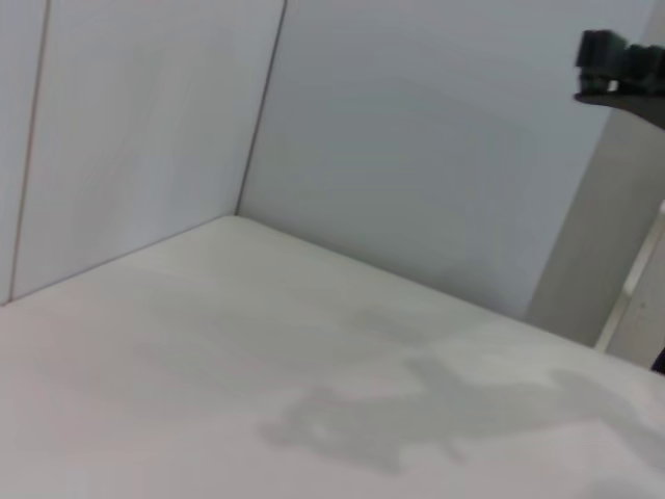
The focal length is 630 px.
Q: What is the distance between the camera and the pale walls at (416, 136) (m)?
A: 0.740 m
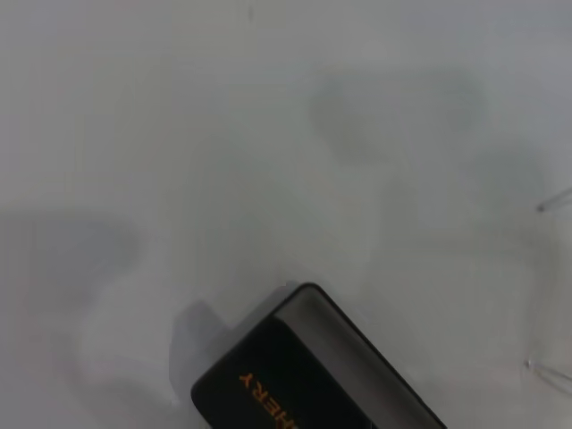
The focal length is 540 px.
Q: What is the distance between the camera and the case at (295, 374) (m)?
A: 0.261 m
